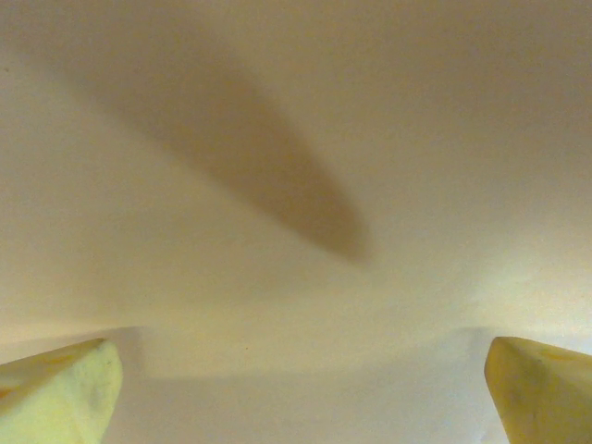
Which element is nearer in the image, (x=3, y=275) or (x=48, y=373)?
(x=48, y=373)

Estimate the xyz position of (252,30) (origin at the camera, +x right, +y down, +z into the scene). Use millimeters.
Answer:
(-9, -39, 74)

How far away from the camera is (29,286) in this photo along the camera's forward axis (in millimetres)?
102

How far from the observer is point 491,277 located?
3.77 inches

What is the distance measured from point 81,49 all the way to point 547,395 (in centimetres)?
12.0

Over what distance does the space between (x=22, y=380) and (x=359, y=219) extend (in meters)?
0.079

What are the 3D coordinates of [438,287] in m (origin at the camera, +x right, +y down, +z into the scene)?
(0.038, 0.018, 0.098)

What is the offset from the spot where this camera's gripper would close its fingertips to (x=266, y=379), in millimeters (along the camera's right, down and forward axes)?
(-11, 15, 20)

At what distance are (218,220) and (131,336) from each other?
0.159 feet

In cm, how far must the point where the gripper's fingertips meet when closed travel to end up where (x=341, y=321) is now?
1.6

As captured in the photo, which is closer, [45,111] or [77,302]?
[45,111]

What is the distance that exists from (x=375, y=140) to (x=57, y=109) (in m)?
0.073

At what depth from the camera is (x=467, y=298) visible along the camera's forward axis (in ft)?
0.324

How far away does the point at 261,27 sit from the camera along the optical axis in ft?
0.243

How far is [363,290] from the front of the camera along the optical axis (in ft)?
0.324

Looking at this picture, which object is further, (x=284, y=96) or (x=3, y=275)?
(x=3, y=275)

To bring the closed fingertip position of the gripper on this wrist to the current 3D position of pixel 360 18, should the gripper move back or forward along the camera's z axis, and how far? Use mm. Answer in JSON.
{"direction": "back", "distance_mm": 21}

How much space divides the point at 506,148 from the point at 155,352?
4.36 inches

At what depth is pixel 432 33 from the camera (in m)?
0.073

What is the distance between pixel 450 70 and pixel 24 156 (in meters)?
0.100

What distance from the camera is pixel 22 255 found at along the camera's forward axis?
0.322 ft

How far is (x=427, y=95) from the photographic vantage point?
0.078 meters

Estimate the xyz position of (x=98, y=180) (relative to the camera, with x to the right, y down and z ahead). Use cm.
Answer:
(-4.9, -1.0, 8.9)

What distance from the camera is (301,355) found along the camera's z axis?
109mm

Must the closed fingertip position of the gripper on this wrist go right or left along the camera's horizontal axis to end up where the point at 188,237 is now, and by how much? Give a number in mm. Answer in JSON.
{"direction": "left", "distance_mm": 30}
